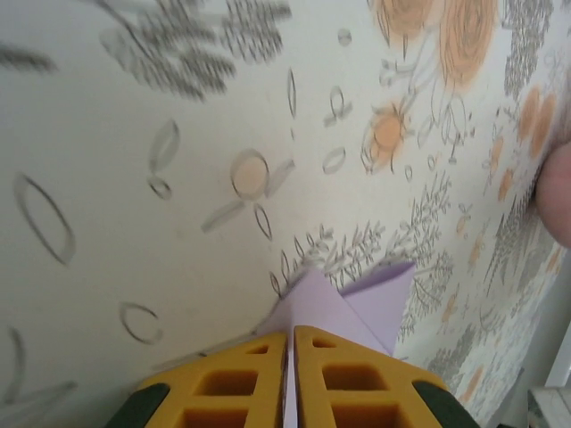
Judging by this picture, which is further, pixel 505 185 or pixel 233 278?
pixel 505 185

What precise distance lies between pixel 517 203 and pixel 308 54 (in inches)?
8.78

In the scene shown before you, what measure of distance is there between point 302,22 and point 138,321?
6.4 centimetres

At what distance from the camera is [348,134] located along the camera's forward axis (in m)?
0.09

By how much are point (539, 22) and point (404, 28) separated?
0.12 m

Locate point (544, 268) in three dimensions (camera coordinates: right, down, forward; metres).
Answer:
(0.328, 0.068, 0.434)

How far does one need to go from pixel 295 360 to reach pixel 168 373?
27mm

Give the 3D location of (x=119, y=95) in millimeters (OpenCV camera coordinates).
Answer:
(-23, -17, 50)

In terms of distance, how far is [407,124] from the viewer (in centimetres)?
10.6

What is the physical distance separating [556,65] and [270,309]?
22.5 cm

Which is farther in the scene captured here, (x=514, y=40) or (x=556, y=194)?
(x=556, y=194)

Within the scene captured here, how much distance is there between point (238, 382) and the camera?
0.237 feet

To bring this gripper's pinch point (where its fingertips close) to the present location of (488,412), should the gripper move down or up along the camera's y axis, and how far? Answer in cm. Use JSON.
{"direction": "down", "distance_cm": 23.8}

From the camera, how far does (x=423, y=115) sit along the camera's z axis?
4.36 inches

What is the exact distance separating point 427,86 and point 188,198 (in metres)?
0.09

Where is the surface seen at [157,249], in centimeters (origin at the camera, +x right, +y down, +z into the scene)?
(-2.2, 0.6, 6.1)

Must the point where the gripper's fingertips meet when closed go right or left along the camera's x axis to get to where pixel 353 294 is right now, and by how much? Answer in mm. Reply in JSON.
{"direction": "right", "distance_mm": 21}

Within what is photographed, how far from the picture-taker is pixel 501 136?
0.17 meters

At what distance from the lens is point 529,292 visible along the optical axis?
0.40 metres

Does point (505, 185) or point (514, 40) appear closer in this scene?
point (514, 40)

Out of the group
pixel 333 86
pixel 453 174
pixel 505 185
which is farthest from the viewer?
pixel 505 185

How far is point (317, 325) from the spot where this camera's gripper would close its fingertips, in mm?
12

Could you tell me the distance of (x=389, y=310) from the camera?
0.13 m

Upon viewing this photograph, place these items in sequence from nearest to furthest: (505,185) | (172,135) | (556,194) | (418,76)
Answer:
(172,135), (418,76), (505,185), (556,194)

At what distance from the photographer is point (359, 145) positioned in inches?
3.63

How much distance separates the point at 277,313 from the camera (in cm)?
8.9

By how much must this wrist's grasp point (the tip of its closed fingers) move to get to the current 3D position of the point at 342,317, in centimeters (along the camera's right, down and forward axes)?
(1.7, -0.2, 1.7)
